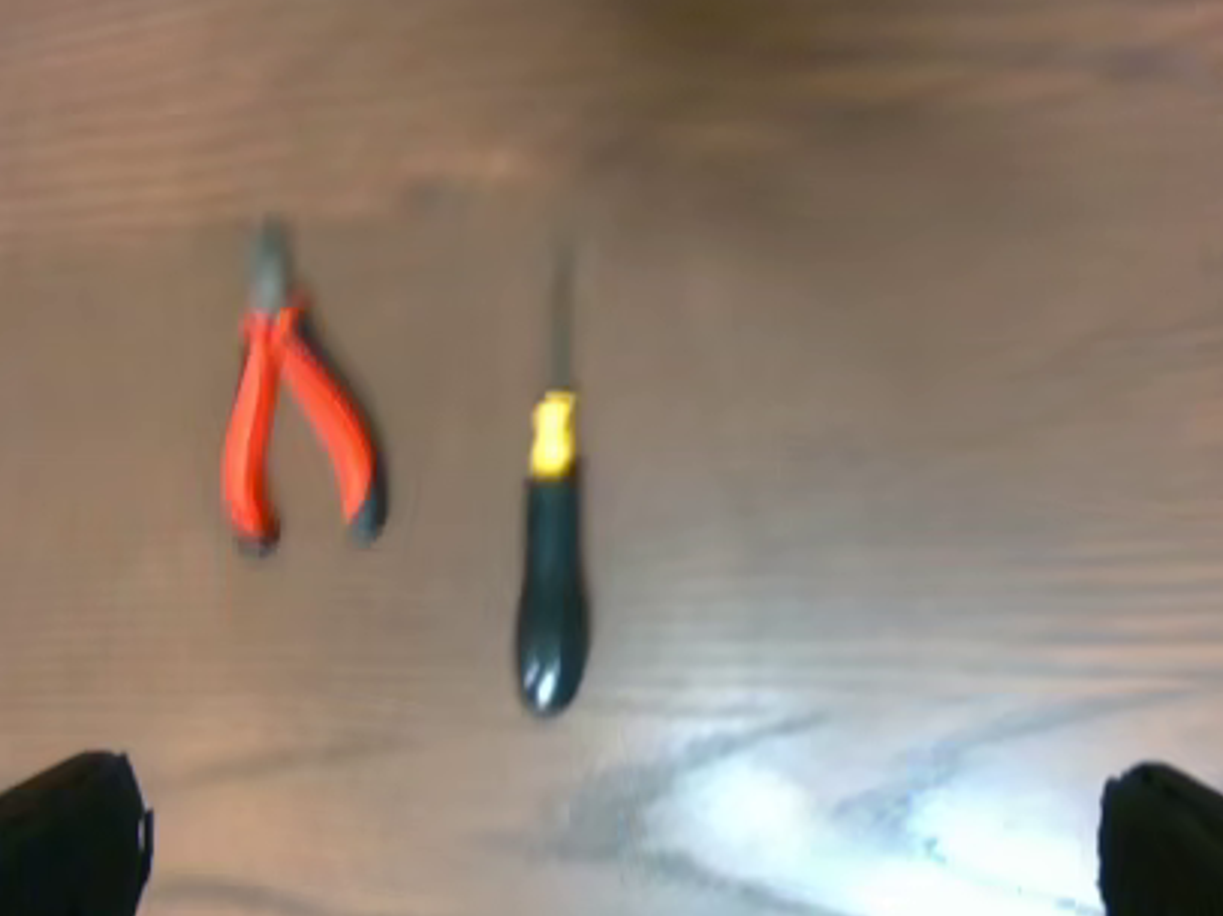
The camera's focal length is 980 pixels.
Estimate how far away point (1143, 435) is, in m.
0.291
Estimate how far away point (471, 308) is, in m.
0.326
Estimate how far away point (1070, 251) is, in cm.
29.2
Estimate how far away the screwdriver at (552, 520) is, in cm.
31.6
